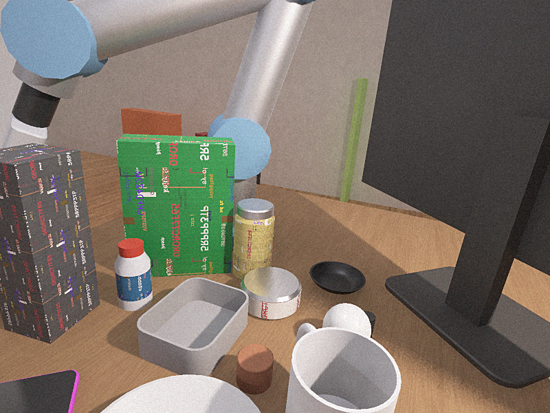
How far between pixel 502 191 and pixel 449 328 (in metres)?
0.188

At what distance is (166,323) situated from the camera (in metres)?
0.428

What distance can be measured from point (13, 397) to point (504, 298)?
631 millimetres

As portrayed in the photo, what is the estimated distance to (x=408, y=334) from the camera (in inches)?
17.52

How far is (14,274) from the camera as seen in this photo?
36.4cm

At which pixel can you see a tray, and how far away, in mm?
[193,326], 426 mm

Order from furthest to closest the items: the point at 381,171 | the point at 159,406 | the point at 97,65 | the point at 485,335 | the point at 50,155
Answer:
the point at 381,171
the point at 97,65
the point at 485,335
the point at 50,155
the point at 159,406

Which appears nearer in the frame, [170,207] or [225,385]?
[225,385]

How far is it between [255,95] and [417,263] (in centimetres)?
41.6

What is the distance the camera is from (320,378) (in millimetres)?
338

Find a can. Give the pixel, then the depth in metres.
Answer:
(271, 292), 0.450 metres

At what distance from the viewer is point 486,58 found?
44.5cm

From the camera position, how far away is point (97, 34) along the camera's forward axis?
0.459 metres

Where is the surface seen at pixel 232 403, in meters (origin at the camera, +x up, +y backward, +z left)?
(-0.181, -0.313, 0.039)

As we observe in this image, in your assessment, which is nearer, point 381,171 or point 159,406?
point 159,406

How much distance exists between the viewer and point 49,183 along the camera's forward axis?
352 mm

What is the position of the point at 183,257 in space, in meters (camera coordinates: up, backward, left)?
(-0.078, -0.523, 0.140)

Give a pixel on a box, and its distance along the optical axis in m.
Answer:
[45,241], 0.357 m

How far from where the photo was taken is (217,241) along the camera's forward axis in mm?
525

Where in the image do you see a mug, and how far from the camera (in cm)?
(341, 373), 33.4 cm

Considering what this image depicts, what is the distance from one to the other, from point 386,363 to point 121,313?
1.088 ft
